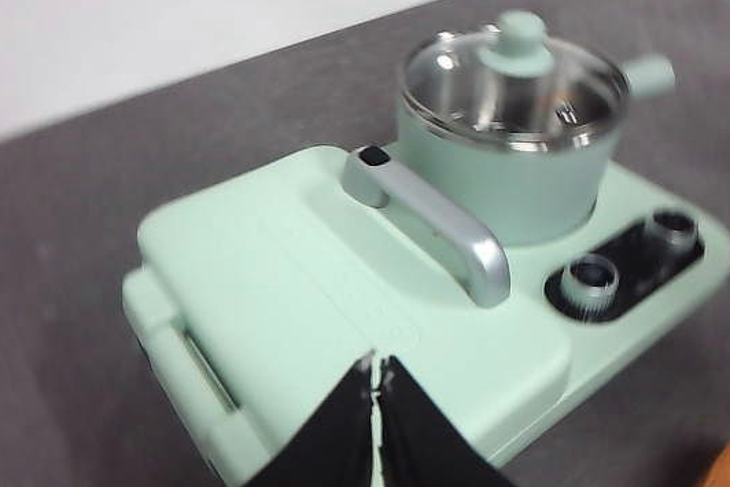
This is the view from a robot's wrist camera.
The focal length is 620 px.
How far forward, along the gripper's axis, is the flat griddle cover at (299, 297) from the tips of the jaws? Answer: Around 22.4 cm forward.
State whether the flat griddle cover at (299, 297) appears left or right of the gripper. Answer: Left, I think.
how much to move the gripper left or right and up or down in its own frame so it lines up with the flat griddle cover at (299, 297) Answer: You'd move 4.6 cm left and 9.5 cm down.
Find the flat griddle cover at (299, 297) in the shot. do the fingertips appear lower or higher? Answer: The fingertips are lower in the shot.
